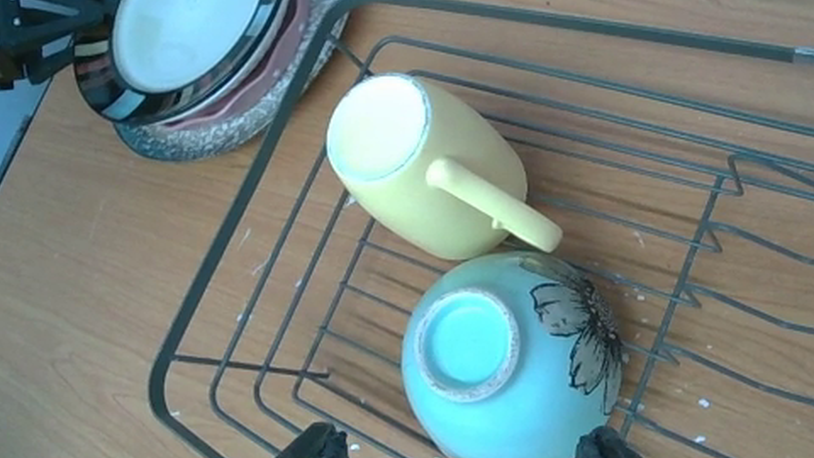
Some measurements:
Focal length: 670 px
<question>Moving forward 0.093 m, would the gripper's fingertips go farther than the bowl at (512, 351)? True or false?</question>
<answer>false</answer>
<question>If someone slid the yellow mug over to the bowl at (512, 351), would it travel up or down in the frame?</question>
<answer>down</answer>
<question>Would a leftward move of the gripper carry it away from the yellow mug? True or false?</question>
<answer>false</answer>
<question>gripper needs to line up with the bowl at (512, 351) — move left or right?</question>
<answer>right</answer>
